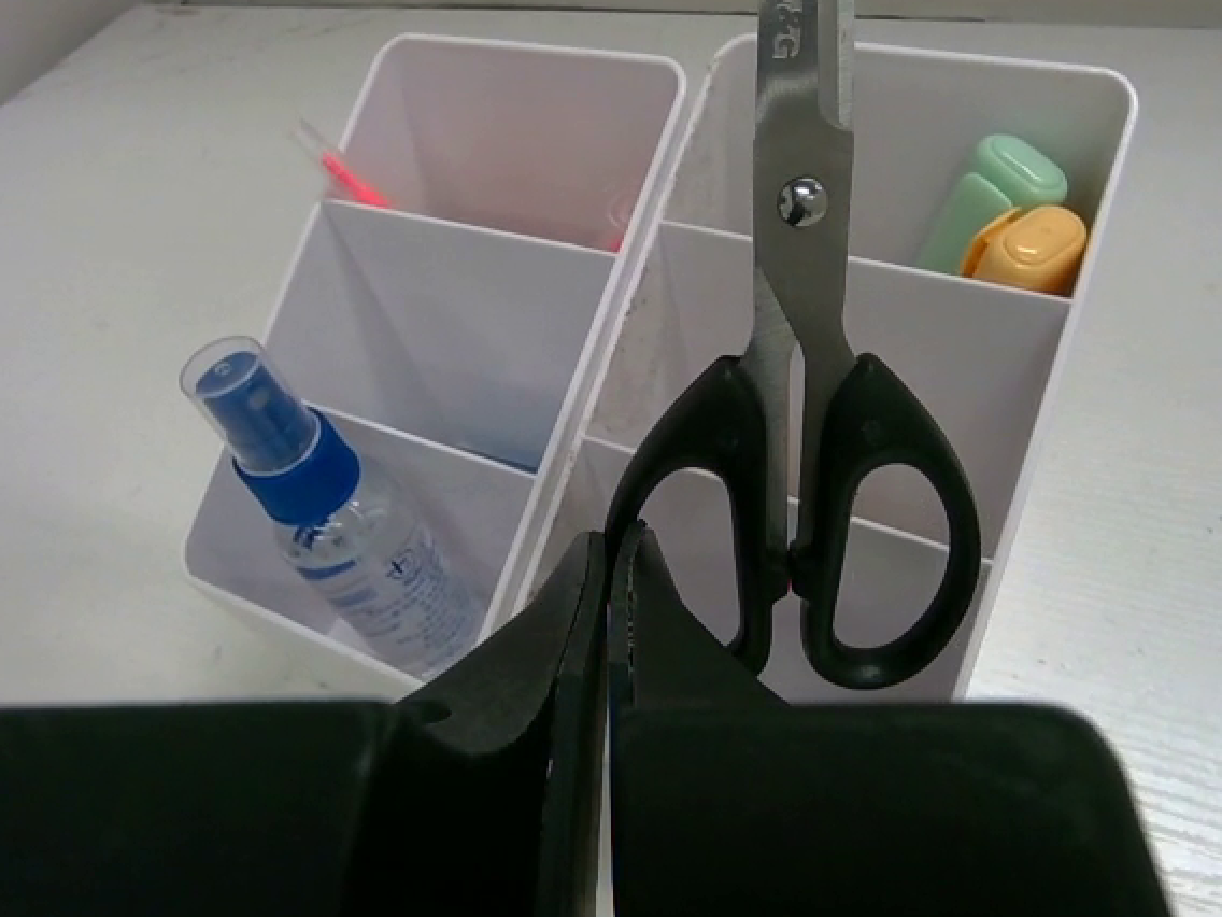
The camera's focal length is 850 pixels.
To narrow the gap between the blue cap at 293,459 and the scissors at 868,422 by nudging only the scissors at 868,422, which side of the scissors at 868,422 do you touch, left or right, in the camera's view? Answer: Right.
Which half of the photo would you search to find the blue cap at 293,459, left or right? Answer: Left.
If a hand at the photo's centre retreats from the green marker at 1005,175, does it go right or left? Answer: Left.
